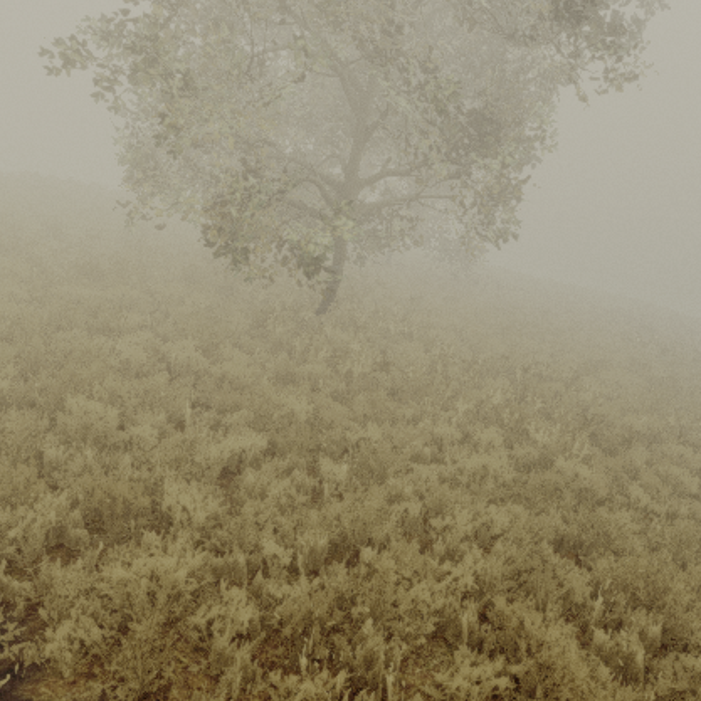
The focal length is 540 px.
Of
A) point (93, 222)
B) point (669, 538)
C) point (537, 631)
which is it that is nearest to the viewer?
point (537, 631)

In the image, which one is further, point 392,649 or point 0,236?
point 0,236

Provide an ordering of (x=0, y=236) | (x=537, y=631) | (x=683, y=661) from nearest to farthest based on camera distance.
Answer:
(x=537, y=631)
(x=683, y=661)
(x=0, y=236)

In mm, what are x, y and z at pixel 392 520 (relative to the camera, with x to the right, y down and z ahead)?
(484, 1787, 5725)

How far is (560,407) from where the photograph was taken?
34.6 ft

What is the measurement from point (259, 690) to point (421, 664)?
52.4 inches

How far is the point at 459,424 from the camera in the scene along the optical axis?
9.13 metres

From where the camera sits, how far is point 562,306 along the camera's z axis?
26.1 metres

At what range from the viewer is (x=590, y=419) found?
31.0 ft

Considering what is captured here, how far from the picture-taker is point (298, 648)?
4.30m

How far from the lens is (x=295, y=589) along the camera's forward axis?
4.54 m

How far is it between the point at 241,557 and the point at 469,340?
11.1 metres

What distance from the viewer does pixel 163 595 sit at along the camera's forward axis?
4.30 meters

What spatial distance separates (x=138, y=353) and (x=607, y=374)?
11444 mm

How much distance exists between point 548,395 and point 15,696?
9.50 metres

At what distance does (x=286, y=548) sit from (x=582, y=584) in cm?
300

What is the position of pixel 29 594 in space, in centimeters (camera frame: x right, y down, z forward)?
(-225, 174, 426)

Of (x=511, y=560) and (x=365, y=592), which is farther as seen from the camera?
(x=511, y=560)

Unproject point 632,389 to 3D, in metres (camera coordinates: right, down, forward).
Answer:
(7.29, 1.00, 13.01)

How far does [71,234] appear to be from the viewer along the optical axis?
16.5m

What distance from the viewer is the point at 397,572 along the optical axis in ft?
16.9

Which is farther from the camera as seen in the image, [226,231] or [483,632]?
[226,231]
